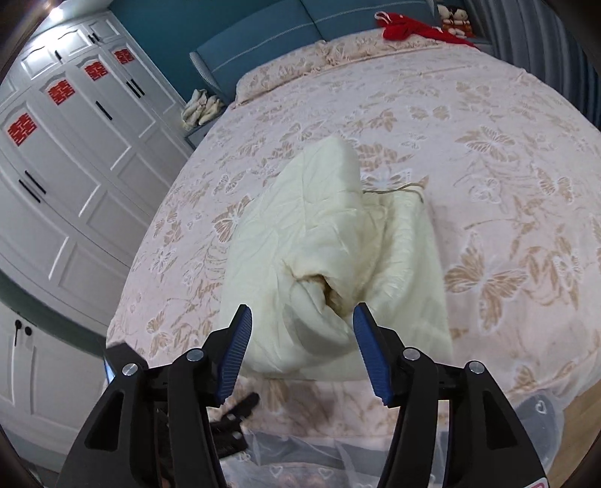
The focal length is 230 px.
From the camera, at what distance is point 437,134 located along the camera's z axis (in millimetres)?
403

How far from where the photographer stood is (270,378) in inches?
11.38

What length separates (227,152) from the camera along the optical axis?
0.839 m

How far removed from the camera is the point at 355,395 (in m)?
0.235

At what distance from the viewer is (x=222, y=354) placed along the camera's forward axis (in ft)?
0.259

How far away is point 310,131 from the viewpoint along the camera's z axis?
24.97 inches

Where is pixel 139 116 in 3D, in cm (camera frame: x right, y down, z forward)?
(-129.1, -108.3, 128.3)

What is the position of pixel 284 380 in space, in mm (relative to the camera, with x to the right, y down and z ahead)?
(-22, 172, 279)

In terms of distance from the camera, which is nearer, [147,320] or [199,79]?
[147,320]

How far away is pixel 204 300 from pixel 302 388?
26.8cm

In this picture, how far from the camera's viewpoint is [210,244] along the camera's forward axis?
0.532m

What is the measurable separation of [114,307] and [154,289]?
873mm

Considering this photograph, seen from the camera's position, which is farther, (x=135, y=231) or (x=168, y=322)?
(x=135, y=231)

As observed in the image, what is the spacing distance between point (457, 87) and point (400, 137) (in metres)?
0.401

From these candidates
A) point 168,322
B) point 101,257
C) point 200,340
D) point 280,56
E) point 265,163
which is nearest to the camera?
point 200,340

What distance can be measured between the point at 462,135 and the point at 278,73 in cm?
125.9

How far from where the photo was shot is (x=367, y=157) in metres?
0.452

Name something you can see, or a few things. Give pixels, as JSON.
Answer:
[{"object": "red cloth", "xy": [409, 27]}, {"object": "garment", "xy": [394, 262]}, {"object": "white wardrobe", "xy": [56, 169]}, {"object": "blue headboard", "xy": [338, 22]}]
